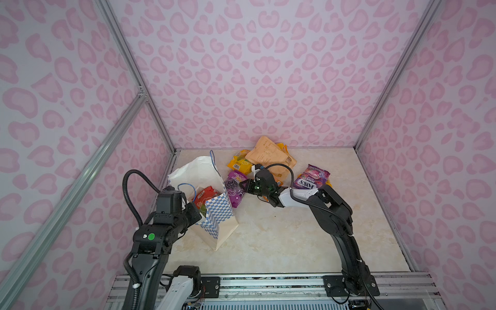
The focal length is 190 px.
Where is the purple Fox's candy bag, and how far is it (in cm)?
(312, 177), 98.6 cm
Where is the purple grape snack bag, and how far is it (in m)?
(236, 193), 0.923 m
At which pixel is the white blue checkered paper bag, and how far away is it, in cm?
(219, 220), 81.2 cm
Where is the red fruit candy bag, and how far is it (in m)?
(201, 196), 0.929 m
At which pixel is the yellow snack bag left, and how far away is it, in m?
(239, 162), 1.087 m
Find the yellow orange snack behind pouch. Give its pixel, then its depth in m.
(280, 144), 1.178 m
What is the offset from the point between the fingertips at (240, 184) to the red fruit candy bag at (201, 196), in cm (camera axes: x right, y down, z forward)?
-18.0, 5.6, -5.0
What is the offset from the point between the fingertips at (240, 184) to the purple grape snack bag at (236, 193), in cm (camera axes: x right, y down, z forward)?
-1.4, 4.1, -5.5
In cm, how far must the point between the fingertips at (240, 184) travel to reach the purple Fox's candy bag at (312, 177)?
37.0
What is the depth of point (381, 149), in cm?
106.3
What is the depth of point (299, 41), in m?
0.822
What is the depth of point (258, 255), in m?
0.831
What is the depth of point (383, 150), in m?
1.044
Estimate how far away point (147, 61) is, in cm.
85.4
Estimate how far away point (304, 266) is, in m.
0.805
